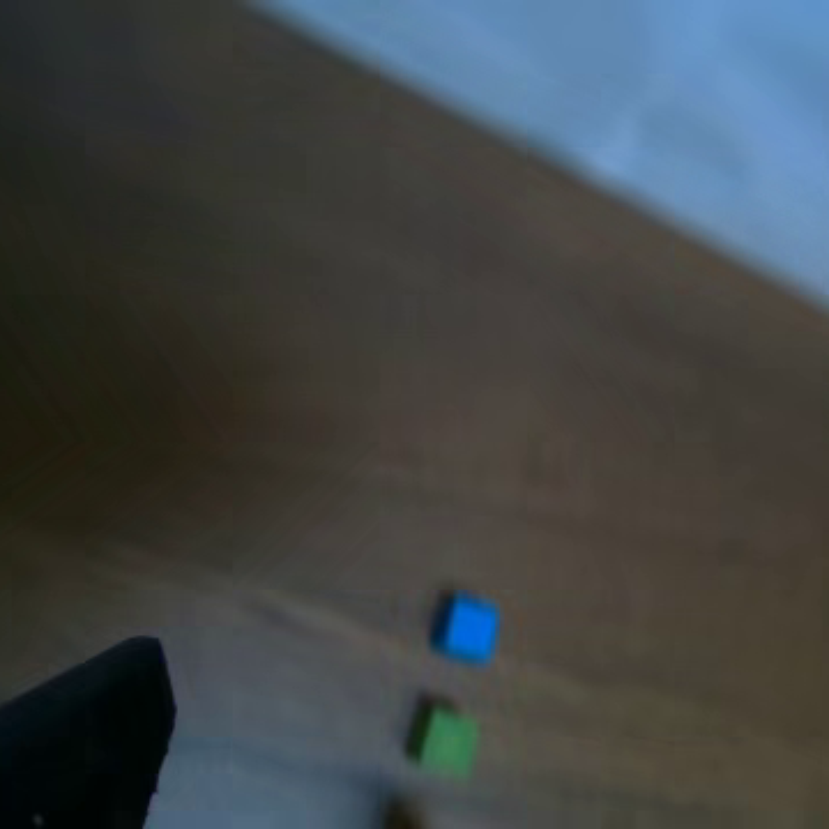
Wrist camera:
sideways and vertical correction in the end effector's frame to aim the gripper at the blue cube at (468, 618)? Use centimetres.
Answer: left by 4.0 cm and down by 21.3 cm
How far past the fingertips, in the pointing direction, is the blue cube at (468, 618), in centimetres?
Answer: 24.9 cm
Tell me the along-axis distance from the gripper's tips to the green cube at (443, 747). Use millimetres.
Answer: 196 mm
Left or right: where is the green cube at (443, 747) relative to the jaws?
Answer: left
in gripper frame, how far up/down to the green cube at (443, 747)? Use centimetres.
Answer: down by 25.3 cm
